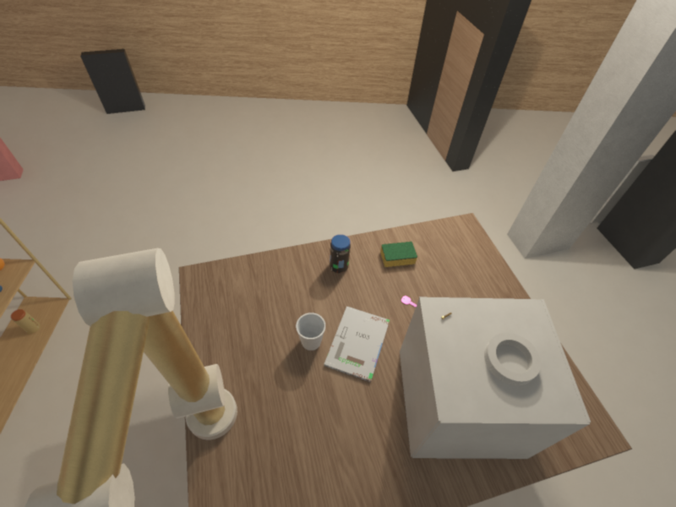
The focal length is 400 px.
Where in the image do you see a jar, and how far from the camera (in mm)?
[340,253], 1278 mm

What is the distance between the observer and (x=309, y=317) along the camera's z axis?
116.1 centimetres

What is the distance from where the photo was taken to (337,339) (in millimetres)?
1199

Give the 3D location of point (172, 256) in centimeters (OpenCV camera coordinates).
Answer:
(-91.6, 1.6, 221.5)

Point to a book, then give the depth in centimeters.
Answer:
(357, 344), 119.1 centimeters

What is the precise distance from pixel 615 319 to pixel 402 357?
155.8 cm

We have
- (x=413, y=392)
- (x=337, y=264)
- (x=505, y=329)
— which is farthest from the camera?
(x=337, y=264)

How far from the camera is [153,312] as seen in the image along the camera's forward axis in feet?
1.856

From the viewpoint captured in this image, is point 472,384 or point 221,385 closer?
point 472,384

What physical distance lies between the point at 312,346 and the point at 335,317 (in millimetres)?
143

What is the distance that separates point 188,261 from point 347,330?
1314mm

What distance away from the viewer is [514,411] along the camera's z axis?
79.9 cm

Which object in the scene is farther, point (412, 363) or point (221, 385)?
point (412, 363)

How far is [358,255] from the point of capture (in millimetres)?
1419

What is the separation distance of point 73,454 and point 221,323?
0.704m

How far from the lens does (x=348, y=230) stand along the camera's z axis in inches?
94.12

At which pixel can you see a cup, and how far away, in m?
(311, 329), 1.205 m

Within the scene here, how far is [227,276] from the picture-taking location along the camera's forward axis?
133.9 centimetres

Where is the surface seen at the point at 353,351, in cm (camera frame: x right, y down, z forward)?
(4.6, 28.9, 117.5)

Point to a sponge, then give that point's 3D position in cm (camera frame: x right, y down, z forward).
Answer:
[398,253], at (20.8, 0.1, 137.9)

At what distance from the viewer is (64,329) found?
1913 millimetres
